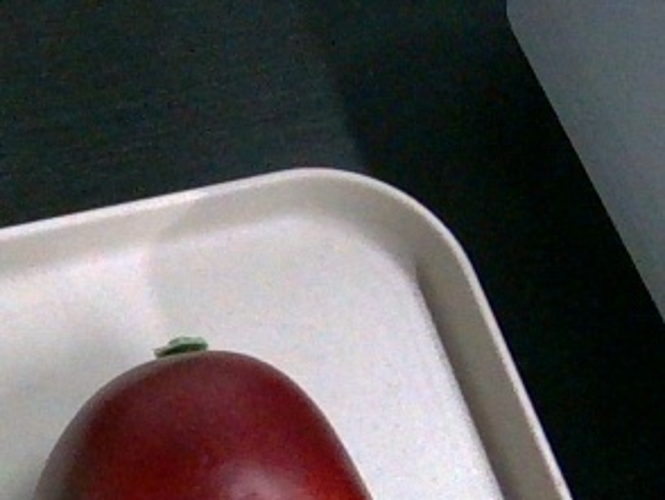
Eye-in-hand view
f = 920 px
What distance separates the spot at (163, 335) from the camera? Report lengths in cm.
=> 19.3 cm
Guess how far the spot at (30, 159) is from the lens. Report lengths in cm.
=> 21.2 cm
Tell me the distance between the camera and the spot at (403, 297). Report lengths in cm.
=> 20.6 cm
For the spot at (638, 114) and the spot at (412, 118), which is farther from the camera?
=> the spot at (412, 118)
Of the spot at (136, 19) and the spot at (426, 243), which sits deeper in the scene?
=> the spot at (136, 19)
